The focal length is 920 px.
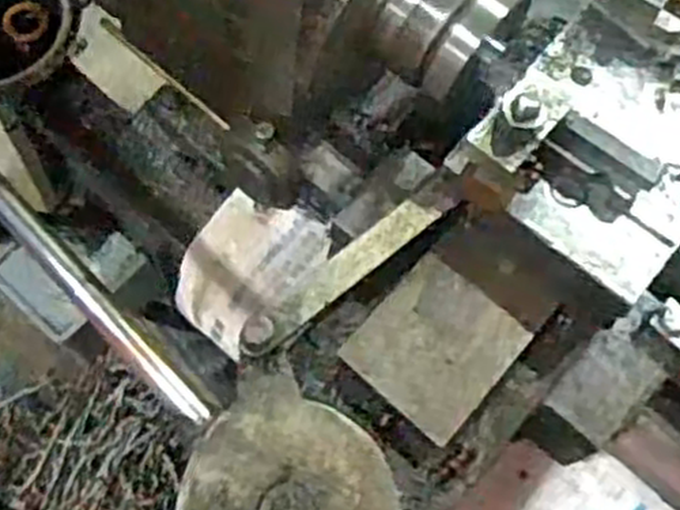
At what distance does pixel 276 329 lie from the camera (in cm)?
44.9

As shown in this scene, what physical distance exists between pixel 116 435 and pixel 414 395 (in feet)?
2.829

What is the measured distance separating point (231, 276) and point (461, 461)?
239 millimetres

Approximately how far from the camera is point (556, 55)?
494 millimetres

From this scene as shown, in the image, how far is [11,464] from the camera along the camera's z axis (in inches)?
49.91

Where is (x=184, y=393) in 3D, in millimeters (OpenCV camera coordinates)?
(-77, 68, 458)

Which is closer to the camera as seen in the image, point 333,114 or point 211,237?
point 333,114

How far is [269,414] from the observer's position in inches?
17.58

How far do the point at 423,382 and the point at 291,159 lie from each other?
0.514 ft

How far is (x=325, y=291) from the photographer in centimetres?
46.2

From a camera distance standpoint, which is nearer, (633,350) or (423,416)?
(423,416)

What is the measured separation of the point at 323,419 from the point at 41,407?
95.8 cm

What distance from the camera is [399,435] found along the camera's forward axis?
0.473 m

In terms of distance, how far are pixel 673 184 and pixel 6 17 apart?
0.483 m

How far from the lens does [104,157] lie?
0.696m

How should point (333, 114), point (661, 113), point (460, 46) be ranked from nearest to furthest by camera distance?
point (460, 46), point (661, 113), point (333, 114)

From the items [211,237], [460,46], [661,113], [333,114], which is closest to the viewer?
[460,46]

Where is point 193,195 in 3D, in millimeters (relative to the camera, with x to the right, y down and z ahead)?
(-110, -45, 681)

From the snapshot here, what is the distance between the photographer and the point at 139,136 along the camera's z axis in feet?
2.257

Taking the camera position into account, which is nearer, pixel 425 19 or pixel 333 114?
pixel 425 19

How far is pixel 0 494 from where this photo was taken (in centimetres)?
124.3

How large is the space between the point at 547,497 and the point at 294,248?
0.221 m

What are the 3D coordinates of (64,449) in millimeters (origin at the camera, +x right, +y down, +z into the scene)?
(-371, 259, 1242)
